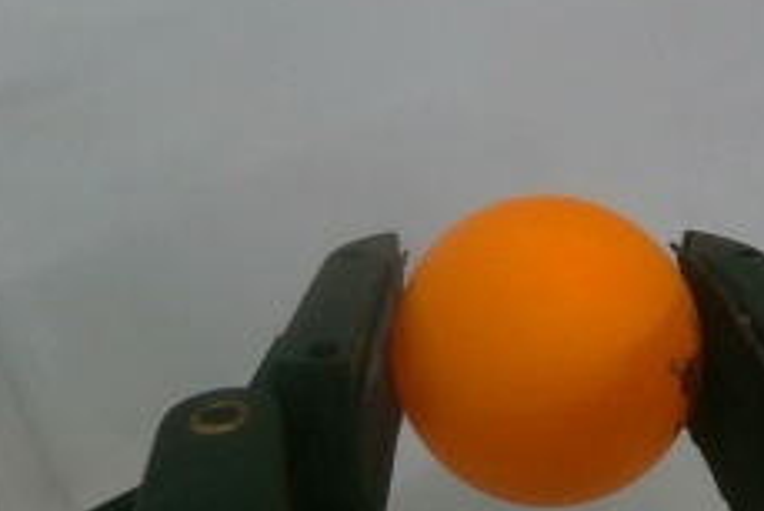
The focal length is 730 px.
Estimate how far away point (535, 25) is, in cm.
25.4
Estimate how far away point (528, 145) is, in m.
0.231
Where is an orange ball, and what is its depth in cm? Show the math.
Location: (545, 335)
Edge pixels: (547, 198), (547, 502)
Span in the image = 502 - 198 = 304 px
Physical span ≈ 3.6 cm
Depth = focal length × physical span / span in the image = 730 × 3.6 / 304 = 8.6 cm
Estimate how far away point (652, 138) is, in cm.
24.4
